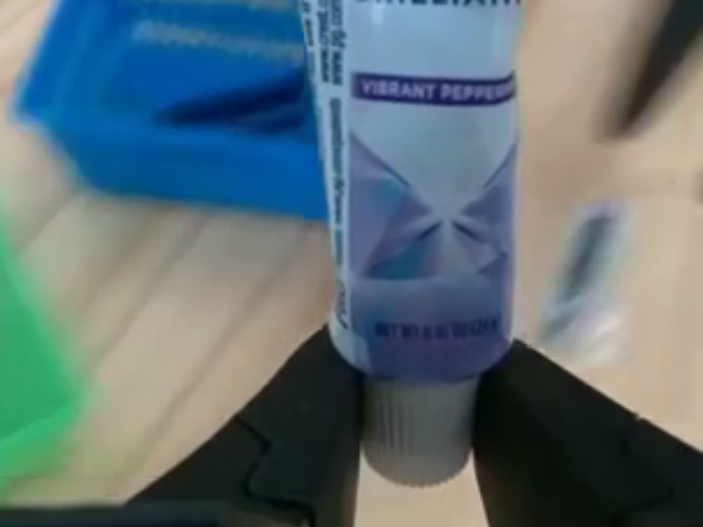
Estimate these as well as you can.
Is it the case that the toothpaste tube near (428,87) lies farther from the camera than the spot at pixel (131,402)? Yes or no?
No
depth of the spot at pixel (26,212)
The estimated depth of the spot at pixel (26,212) from the camera is 31.4 centimetres.
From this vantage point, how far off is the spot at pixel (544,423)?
The spot at pixel (544,423) is at a depth of 7.5 centimetres.
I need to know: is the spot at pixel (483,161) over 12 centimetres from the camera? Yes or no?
No
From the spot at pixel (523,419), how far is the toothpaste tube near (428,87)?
The actual distance between the spot at pixel (523,419) and the toothpaste tube near (428,87) is close to 3.5 centimetres.
